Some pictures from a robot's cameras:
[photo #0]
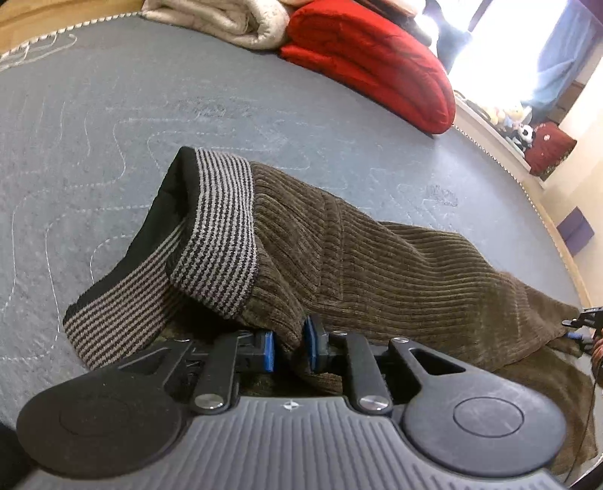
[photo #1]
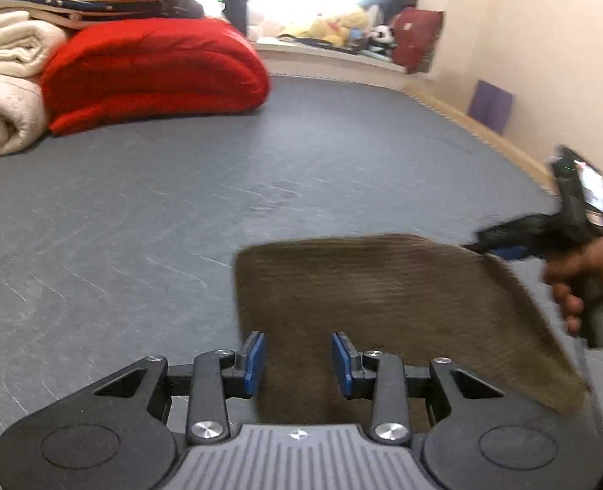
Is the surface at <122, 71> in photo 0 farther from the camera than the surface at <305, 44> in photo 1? No.
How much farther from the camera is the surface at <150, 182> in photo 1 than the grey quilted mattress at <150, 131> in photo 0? 26.2 cm.
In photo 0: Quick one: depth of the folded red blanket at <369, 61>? Around 67.1 cm.
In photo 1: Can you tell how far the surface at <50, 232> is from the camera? Around 40.8 cm.
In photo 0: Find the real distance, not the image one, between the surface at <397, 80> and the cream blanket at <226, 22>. Around 54.4 cm.
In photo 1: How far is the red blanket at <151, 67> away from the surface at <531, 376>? Around 86.8 cm.
